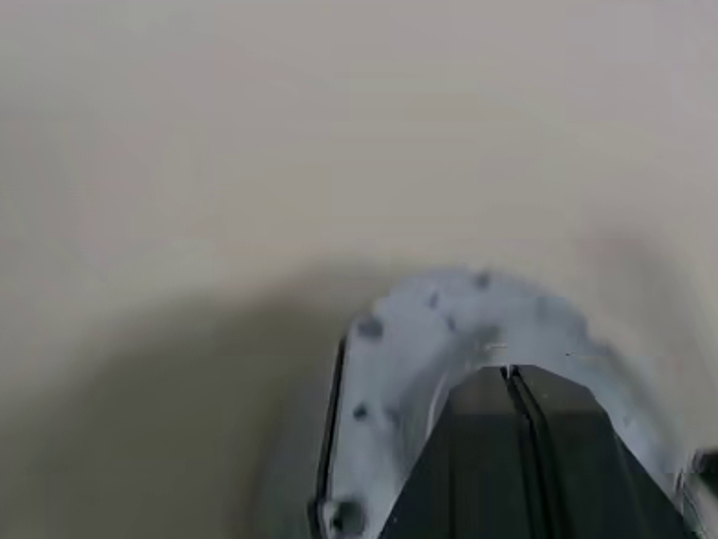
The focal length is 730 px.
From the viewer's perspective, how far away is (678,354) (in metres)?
0.241

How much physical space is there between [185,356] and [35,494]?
35 millimetres

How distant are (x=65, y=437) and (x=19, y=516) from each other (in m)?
0.014

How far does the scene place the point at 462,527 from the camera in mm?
61

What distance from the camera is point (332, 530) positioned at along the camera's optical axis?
0.103m

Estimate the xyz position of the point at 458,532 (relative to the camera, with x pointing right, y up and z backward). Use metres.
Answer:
(0.009, -0.023, -0.061)

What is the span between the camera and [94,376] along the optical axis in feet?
0.418

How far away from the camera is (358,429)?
0.113 m

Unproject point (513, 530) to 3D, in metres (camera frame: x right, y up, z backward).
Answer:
(0.014, -0.023, -0.061)

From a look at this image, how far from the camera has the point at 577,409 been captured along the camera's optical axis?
0.243ft

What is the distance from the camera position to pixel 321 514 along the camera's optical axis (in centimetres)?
10.4

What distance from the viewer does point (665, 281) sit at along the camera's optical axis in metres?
0.260

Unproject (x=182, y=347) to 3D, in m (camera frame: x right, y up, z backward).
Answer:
(-0.033, -0.015, -0.139)

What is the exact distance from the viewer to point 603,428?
0.231ft
